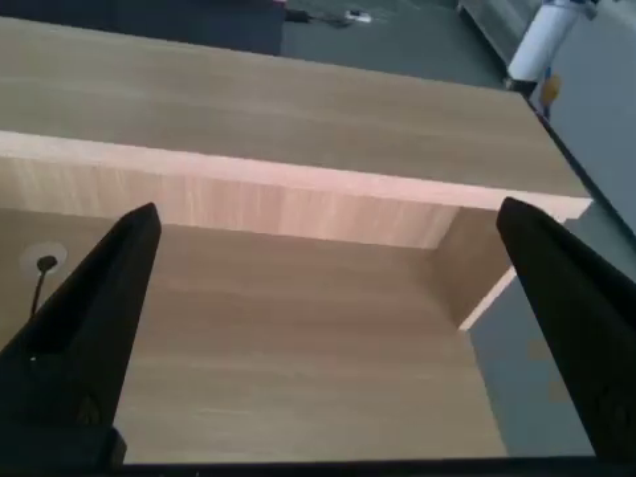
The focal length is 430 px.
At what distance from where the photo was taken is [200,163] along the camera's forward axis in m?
0.383

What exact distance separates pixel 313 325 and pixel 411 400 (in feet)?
0.515

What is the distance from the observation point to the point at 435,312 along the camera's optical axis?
647mm

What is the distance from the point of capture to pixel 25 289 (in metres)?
0.527

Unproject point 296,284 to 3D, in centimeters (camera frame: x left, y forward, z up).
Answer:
(3.2, 62.7, -6.6)

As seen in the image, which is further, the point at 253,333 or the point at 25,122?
the point at 253,333

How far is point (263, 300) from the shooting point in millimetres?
596

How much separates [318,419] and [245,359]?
4.48 inches

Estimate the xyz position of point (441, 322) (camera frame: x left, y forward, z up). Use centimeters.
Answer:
(-17.9, 63.8, -12.2)

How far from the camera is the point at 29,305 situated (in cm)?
51.5

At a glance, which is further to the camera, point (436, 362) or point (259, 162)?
point (436, 362)

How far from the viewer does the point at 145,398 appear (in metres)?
0.481

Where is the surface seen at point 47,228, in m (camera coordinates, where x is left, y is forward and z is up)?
(0.383, 0.586, 0.014)

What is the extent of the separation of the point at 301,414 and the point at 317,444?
0.124 ft

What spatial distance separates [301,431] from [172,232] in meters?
0.333

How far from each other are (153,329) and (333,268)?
10.73 inches

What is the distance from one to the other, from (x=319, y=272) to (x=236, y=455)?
0.277 m

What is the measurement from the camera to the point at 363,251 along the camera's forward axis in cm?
69.5

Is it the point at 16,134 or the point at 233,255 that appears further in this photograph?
the point at 233,255

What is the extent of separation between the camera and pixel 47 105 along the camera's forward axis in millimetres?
379

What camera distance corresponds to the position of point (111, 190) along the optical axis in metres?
0.588
